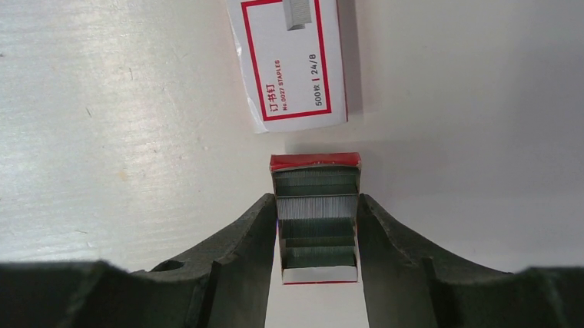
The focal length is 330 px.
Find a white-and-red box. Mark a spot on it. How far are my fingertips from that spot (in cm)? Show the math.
Where the fingertips would meet: at (316, 201), depth ≈ 14.9 cm
White-and-red box: at (291, 59), depth ≈ 12.3 cm
Forward = object depth - fingertip depth = 12.3 - 14.9 = -2.6 cm
Right of the fingertips ≈ -0.9 cm
Down from the fingertips ≈ -5.6 cm
Total distance = sqrt(forward^2 + right^2 + down^2) = sqrt((-2.6)^2 + (-0.9)^2 + (-5.6)^2) = 6.2 cm
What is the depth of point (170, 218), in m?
0.159
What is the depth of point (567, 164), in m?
0.155
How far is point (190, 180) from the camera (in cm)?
15.0
